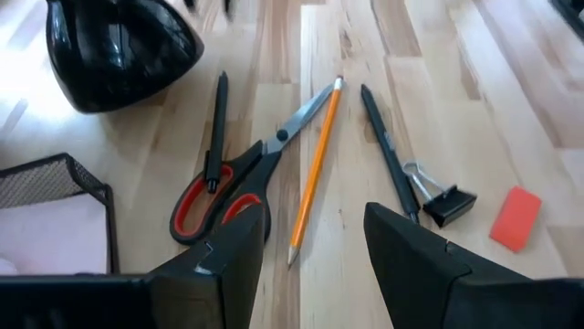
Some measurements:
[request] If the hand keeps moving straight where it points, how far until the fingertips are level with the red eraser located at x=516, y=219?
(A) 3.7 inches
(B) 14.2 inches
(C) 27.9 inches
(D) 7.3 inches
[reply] (A) 3.7 inches
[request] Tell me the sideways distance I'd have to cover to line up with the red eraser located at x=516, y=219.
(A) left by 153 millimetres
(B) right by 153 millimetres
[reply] (B) right by 153 millimetres
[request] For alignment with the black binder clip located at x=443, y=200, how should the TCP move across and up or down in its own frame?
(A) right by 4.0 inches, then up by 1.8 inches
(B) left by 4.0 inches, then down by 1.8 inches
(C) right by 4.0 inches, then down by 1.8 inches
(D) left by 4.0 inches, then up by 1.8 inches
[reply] (C) right by 4.0 inches, then down by 1.8 inches
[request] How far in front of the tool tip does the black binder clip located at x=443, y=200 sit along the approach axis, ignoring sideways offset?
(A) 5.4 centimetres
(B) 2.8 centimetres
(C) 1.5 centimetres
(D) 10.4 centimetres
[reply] (D) 10.4 centimetres
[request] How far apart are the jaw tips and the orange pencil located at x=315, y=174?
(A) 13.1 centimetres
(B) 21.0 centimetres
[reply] (A) 13.1 centimetres
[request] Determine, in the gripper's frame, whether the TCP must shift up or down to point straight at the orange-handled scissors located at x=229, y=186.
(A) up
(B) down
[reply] (B) down
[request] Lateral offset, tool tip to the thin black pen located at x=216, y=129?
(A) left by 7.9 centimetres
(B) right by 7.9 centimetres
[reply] (A) left by 7.9 centimetres
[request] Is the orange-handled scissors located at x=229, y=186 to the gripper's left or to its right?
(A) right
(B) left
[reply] (B) left
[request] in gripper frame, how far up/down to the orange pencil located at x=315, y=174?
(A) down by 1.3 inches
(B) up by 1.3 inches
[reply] (A) down by 1.3 inches
